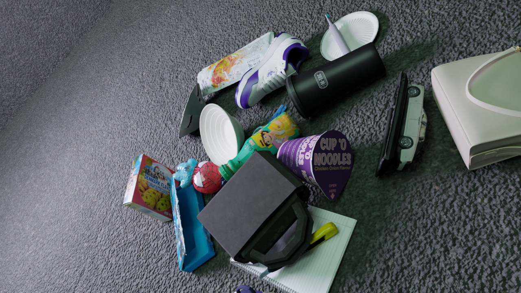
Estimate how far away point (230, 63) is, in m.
1.125
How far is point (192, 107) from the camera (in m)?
1.089
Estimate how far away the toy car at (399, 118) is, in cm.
70.1
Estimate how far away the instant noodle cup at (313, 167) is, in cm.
77.5
